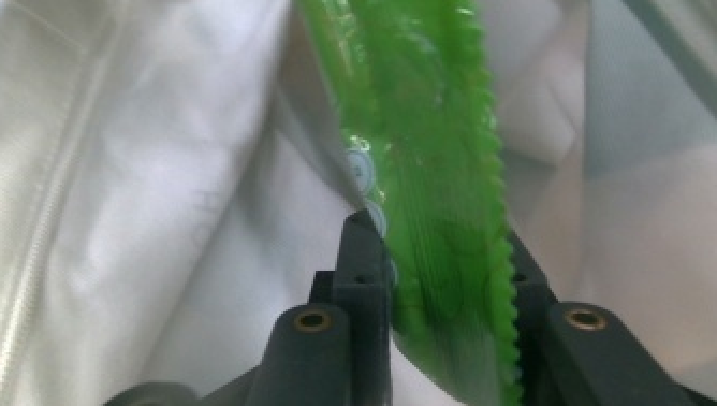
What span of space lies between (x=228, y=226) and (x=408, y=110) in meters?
0.114

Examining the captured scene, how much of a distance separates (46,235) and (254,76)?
92mm

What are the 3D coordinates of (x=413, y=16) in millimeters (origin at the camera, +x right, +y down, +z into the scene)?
(9, -31, 78)

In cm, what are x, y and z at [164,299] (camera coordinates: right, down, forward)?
(-6.1, 3.1, 15.0)

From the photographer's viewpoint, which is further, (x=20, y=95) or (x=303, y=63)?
(x=303, y=63)

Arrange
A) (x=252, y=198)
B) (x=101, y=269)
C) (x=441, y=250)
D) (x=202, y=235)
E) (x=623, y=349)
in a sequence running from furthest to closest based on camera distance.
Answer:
(x=252, y=198)
(x=202, y=235)
(x=101, y=269)
(x=441, y=250)
(x=623, y=349)

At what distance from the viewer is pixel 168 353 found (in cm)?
15.9

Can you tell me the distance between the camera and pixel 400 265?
0.090 metres

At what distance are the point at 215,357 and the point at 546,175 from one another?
0.489 feet

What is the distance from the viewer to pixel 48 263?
13.4 centimetres

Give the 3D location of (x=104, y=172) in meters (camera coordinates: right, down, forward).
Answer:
(-0.085, -0.010, 0.161)

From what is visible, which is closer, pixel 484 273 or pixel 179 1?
pixel 484 273

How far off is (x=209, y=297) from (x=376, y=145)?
0.108m

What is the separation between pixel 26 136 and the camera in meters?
0.150

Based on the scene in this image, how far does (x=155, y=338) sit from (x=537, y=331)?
4.82 inches

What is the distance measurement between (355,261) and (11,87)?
0.139 m

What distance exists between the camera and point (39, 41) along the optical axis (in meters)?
0.166

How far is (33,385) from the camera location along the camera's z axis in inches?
4.75

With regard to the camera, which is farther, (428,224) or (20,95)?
(20,95)

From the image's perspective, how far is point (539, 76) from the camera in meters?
0.186

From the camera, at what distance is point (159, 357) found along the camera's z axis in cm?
15.8

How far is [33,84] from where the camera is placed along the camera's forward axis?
6.31 inches

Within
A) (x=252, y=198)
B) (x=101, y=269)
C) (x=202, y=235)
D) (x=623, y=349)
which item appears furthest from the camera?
(x=252, y=198)
